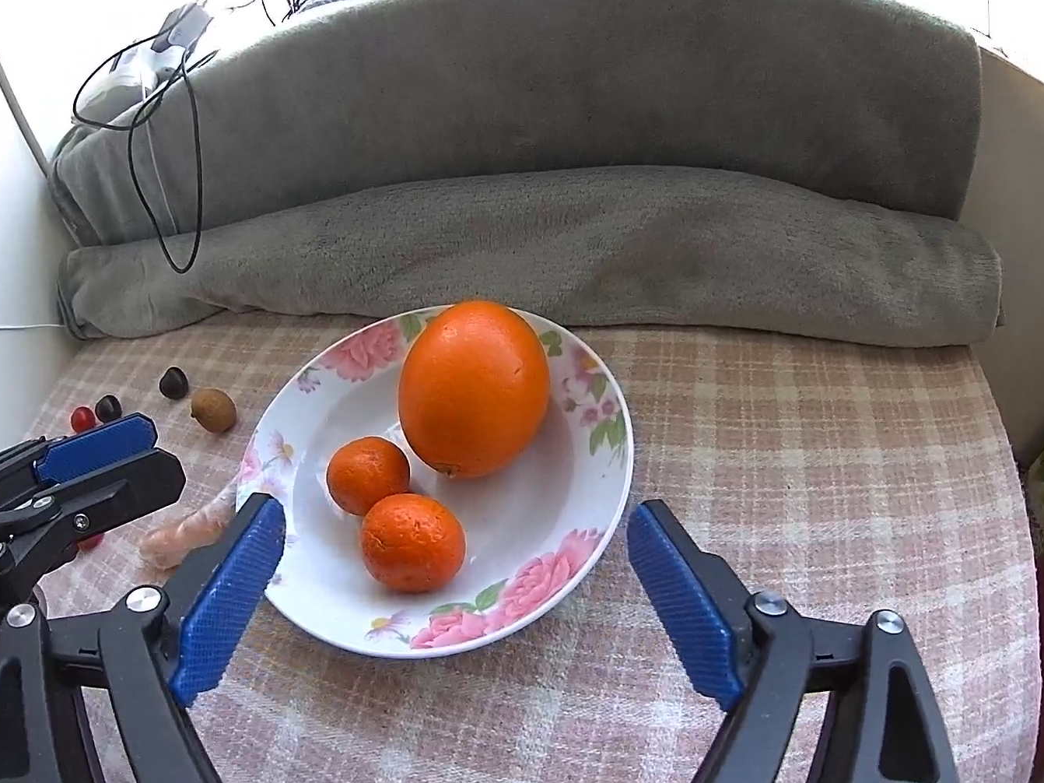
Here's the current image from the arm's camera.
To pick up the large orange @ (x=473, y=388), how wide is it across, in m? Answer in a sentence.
The real width of the large orange @ (x=473, y=388) is roughly 0.062 m.
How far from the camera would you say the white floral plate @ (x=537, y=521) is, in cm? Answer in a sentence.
The range from the camera to the white floral plate @ (x=537, y=521) is 18.4 cm.
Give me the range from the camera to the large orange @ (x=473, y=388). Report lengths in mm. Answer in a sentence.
In camera coordinates, the large orange @ (x=473, y=388) has a depth of 180 mm.
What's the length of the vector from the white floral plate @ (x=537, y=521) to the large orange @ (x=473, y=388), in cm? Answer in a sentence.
Measured in 3D, the distance from the white floral plate @ (x=537, y=521) to the large orange @ (x=473, y=388) is 6.0 cm.
